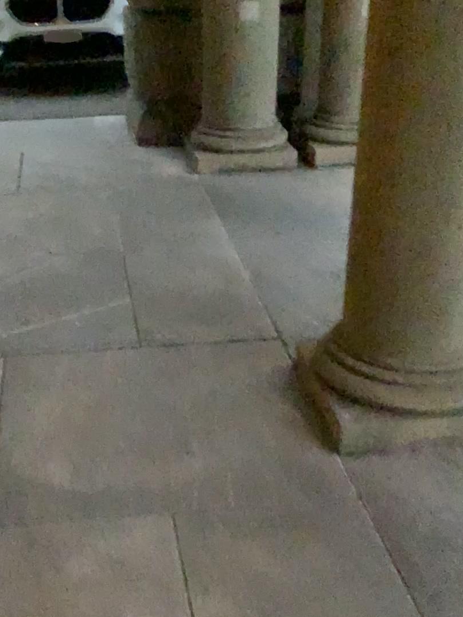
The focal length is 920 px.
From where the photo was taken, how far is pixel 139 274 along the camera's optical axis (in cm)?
387

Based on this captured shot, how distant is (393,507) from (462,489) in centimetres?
22

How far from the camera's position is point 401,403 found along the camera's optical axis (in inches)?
105

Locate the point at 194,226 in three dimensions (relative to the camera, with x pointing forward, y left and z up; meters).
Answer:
(4.41, 0.18, 0.38)

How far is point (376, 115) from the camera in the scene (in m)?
2.46

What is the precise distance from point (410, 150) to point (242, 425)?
93 centimetres

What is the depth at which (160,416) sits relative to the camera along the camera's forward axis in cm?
281

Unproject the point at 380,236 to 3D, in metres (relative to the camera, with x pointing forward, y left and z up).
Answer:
(2.57, -0.40, 0.20)

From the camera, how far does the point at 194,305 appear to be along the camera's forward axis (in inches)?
142

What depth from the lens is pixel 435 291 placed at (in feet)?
8.51

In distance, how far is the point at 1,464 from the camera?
2534 mm

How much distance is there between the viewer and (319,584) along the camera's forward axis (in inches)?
83.3

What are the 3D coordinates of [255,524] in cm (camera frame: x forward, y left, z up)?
(232, -6, -55)

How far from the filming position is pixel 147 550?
2.21 m
